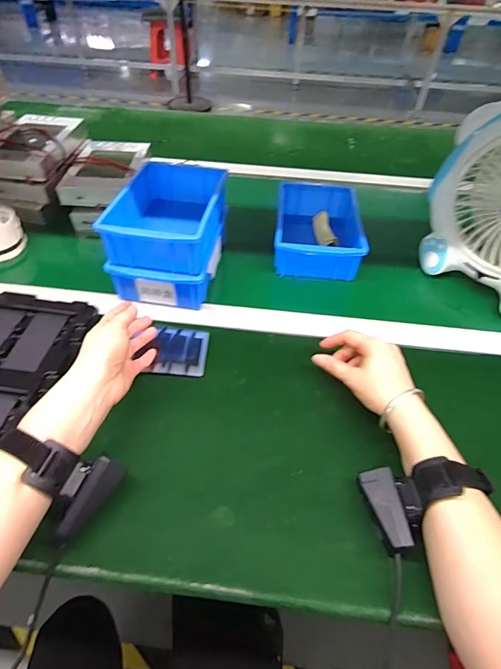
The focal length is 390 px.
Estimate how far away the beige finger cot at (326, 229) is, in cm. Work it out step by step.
Edge pixels: (319, 211), (332, 246)
Actual size: about 6.7 cm
Size in the image = sqrt((332 - 319)^2 + (246 - 211)^2) = 37 px
Distance = focal length * actual size / size in the image = 390 * 6.7 / 37 = 70.6 cm
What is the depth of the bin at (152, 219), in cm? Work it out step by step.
Edge pixels: (95, 222), (225, 222)
Actual size: about 18.7 cm
Size in the image = 225 - 95 = 130 px
Distance = focal length * actual size / size in the image = 390 * 18.7 / 130 = 56.1 cm
